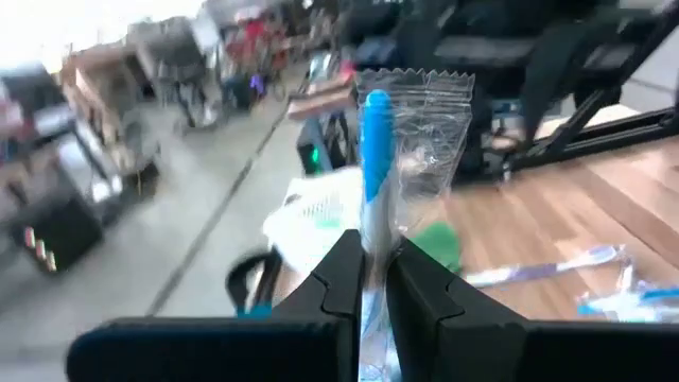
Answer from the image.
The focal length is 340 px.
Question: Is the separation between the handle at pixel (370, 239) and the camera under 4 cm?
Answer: No.

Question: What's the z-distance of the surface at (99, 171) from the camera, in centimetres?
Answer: About 402.9 cm.

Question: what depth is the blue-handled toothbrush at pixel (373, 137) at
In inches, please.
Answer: About 3.3 in.

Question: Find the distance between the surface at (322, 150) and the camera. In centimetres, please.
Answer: About 179.3 cm.

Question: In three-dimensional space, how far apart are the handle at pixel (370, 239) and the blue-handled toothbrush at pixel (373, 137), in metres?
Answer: About 0.026 m.

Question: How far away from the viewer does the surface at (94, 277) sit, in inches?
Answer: About 110.2 in.

